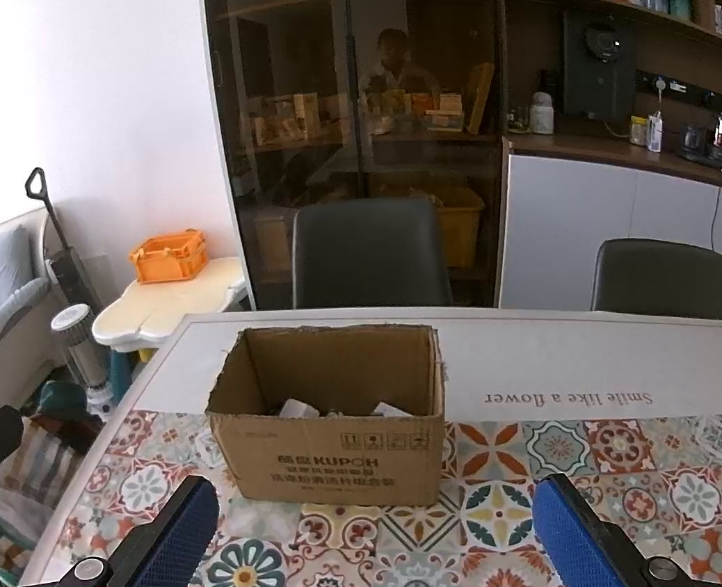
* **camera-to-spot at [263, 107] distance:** 4 feet
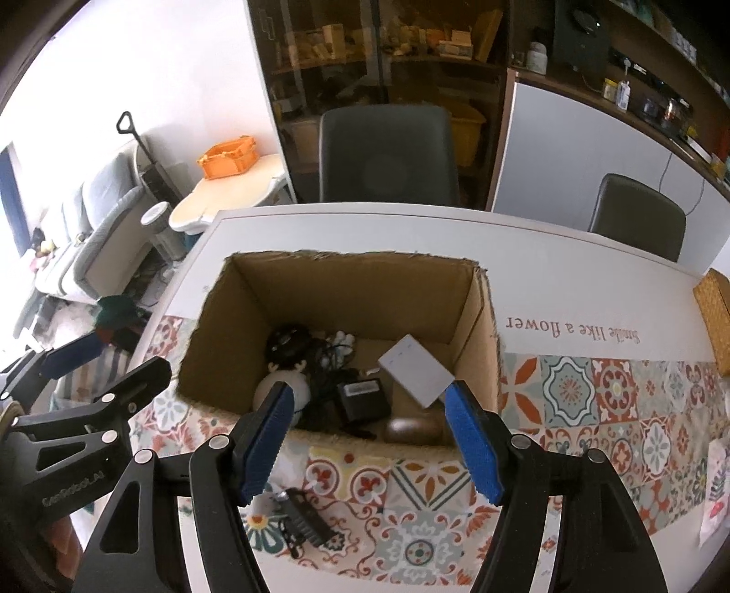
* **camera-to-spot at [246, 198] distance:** 3 feet
